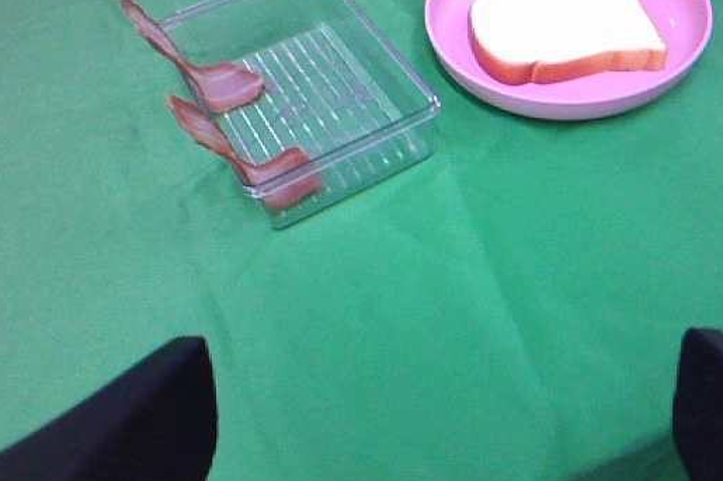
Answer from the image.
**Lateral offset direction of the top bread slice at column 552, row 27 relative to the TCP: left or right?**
Right, no doubt.

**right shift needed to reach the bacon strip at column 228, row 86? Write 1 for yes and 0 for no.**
0

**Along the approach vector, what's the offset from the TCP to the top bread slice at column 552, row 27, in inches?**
Around 16.3 in to go.

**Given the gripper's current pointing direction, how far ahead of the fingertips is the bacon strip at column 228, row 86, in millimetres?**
The bacon strip at column 228, row 86: 415 mm.

